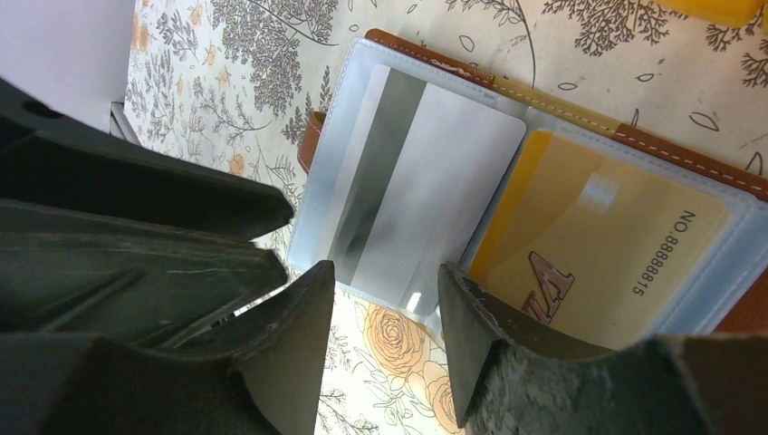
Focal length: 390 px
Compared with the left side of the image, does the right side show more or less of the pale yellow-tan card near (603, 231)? more
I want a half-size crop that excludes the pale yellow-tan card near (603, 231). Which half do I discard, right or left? right
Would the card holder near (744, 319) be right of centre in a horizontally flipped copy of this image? no
